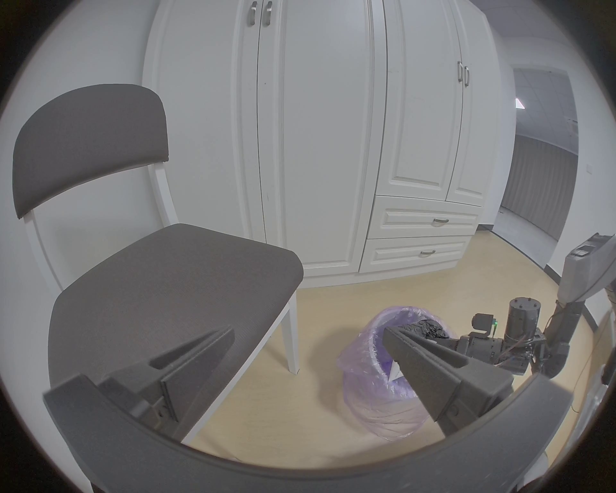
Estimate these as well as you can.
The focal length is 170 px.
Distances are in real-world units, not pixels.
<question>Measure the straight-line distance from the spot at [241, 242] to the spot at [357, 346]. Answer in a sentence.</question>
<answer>Taking depth into account, the spot at [241, 242] and the spot at [357, 346] are 318 millimeters apart.</answer>
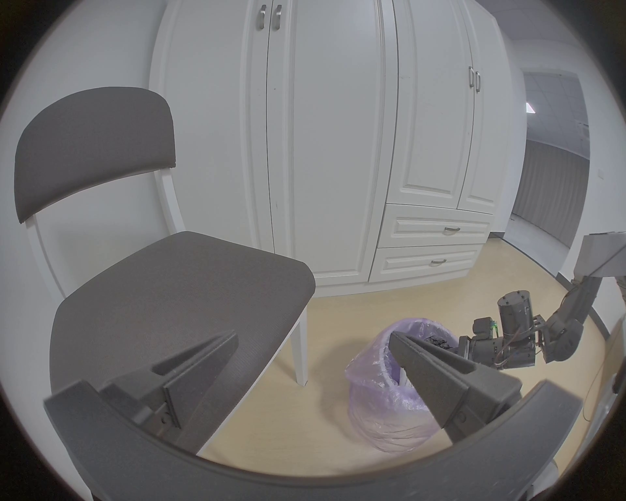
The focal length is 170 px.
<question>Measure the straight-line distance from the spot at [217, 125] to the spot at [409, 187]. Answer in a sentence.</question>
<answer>Taking depth into account, the spot at [217, 125] and the spot at [409, 187] are 660 millimeters apart.</answer>
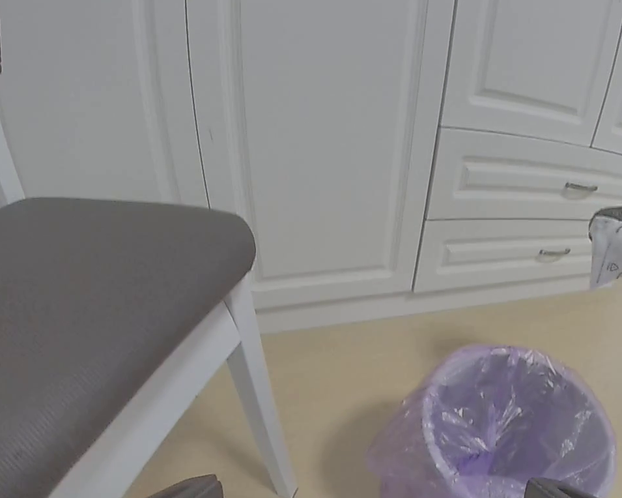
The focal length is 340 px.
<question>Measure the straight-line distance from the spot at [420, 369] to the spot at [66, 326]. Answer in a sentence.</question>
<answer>Taking depth into account, the spot at [420, 369] and the spot at [66, 326] are 645 millimeters apart.</answer>
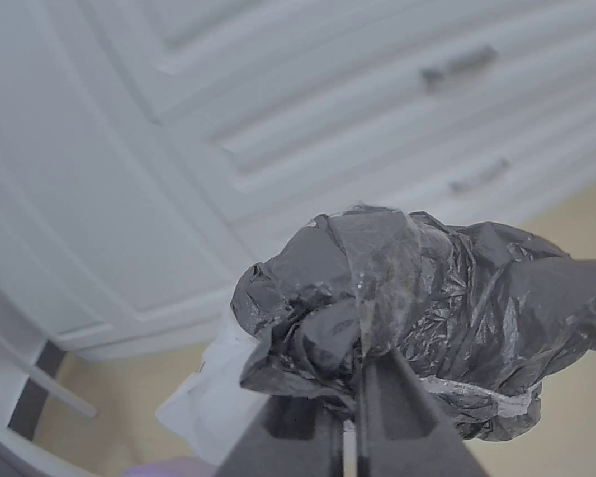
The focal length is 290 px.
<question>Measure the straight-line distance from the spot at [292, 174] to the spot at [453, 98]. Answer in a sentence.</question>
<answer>Taking depth into account, the spot at [292, 174] and the spot at [453, 98] are 250 millimeters apart.</answer>
